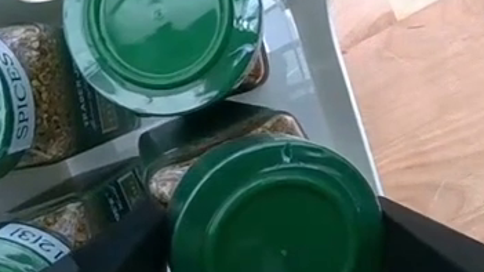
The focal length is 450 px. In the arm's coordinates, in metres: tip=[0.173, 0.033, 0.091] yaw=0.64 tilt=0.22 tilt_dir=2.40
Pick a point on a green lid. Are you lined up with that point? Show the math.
Green lid: at (189, 251)
Going straight down, the gripper lands at: (262, 222)
Error right in the image ≈ -0.015 m
Error up in the image ≈ 0.001 m
Image right, in the arm's axes = (cos(yaw), sin(yaw)) = (cos(0.64), sin(0.64)) = (0.802, 0.597)
Image up, in the arm's axes = (-sin(yaw), cos(yaw)) = (-0.597, 0.802)
Move = error right × image right + error up × image up = -0.015 × (0.802, 0.597) + 0.001 × (-0.597, 0.802) = (-0.013, -0.008) m
Goal = tip + move = (0.173, 0.033) + (-0.013, -0.008) = (0.160, 0.025) m
Distance to move = √((-0.013)² + (-0.008)²) = 0.015 m
Lined up (within 0.02 m)? 0.015 < 0.02, so yes
